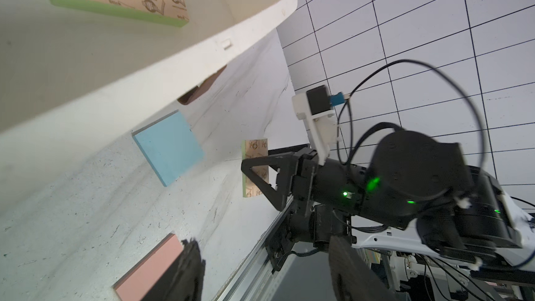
Prompt: How far must I push the gripper forward so the fingertips line up with the blue sticky note?
(A) 7.8 inches
(B) 13.7 inches
Response: A

Prompt: The blue sticky note — left of the gripper or not?
(A) No
(B) Yes
Response: B

